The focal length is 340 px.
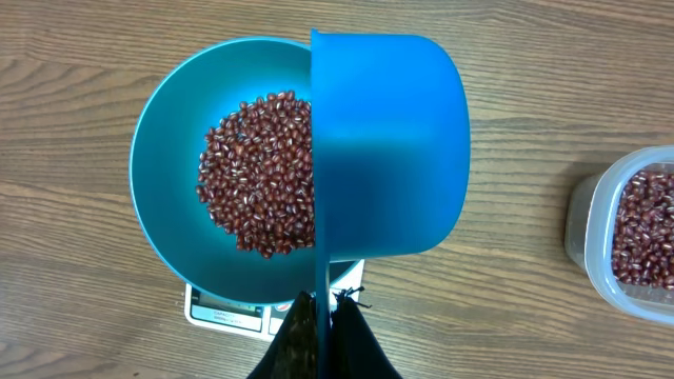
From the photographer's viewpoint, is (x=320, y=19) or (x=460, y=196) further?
(x=320, y=19)

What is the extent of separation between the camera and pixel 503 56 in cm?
29.5

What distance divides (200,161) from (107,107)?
137 mm

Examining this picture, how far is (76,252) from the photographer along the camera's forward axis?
0.331m

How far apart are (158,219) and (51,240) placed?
7.62 inches

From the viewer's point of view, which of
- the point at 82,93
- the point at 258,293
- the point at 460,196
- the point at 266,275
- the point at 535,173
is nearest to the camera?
the point at 460,196

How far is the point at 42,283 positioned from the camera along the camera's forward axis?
0.334m

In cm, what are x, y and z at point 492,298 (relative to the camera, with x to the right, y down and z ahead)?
(14.0, 9.8, 30.2)

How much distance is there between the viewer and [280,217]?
0.257 metres

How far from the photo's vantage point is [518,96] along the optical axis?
0.295 m

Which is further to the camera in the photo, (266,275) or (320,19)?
(320,19)

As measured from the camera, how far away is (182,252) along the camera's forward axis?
0.231 metres

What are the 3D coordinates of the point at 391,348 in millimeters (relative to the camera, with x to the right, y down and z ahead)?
(52, 147, 310)

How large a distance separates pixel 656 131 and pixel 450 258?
0.668 feet

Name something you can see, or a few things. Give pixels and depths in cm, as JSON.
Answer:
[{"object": "blue bowl", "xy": [169, 116], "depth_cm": 23.0}, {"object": "blue scoop", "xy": [390, 147], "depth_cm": 9.3}]

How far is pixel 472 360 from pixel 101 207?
1.230ft

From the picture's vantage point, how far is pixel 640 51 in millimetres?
286

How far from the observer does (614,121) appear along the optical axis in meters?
0.289
